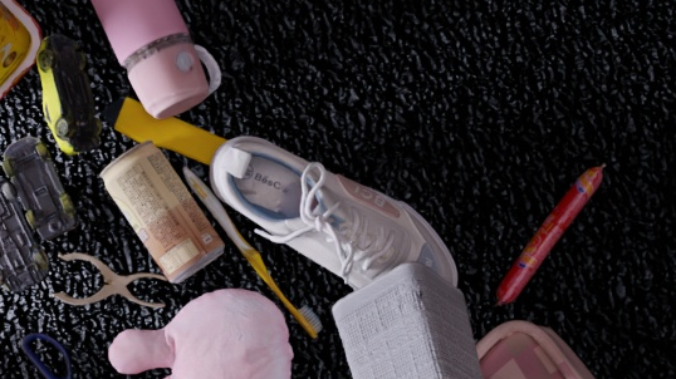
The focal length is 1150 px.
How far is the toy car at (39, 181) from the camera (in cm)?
101.8
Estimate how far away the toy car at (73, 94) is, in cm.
100.9
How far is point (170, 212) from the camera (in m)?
0.974
